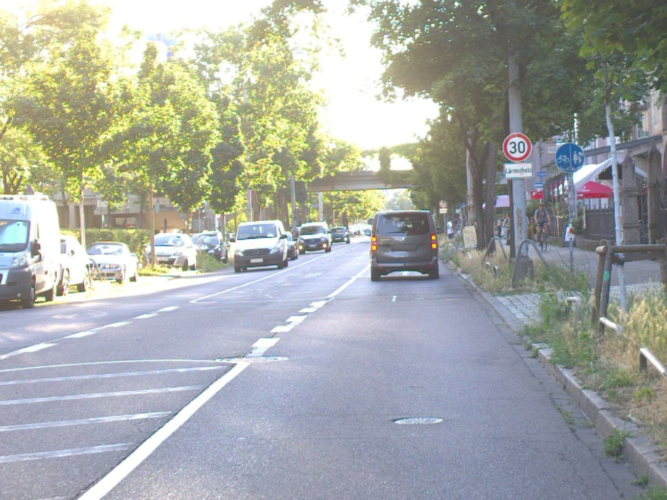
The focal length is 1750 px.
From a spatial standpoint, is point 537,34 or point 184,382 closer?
point 184,382

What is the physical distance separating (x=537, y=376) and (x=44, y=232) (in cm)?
2454

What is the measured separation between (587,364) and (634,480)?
5.29 metres

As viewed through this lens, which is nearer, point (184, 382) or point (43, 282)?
point (184, 382)

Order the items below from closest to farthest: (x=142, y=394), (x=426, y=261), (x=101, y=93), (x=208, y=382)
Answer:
(x=142, y=394), (x=208, y=382), (x=426, y=261), (x=101, y=93)

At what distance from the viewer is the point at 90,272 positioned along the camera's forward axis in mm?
47270

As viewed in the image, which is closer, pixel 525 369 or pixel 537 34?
pixel 525 369

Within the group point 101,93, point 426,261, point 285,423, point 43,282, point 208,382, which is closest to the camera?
point 285,423

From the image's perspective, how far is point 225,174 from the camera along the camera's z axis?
7585 centimetres

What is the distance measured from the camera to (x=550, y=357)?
18.0 metres

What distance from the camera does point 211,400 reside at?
49.1 feet

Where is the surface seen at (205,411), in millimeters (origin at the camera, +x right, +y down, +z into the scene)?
(-1026, 1284, 14061)

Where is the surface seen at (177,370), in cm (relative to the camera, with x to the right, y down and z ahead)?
(-160, 123, 1802)

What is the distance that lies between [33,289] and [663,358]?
86.8ft

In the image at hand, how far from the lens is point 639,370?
46.4 ft

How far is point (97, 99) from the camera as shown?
50.1 metres

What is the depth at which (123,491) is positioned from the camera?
10.1 m

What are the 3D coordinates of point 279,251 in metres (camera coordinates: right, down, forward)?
(-2.04, 0.05, 67.07)

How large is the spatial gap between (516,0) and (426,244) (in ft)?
42.3

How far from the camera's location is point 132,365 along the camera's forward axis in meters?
18.8

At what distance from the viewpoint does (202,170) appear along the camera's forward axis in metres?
75.5

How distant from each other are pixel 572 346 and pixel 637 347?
110 inches

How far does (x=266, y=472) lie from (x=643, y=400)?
11.0 feet
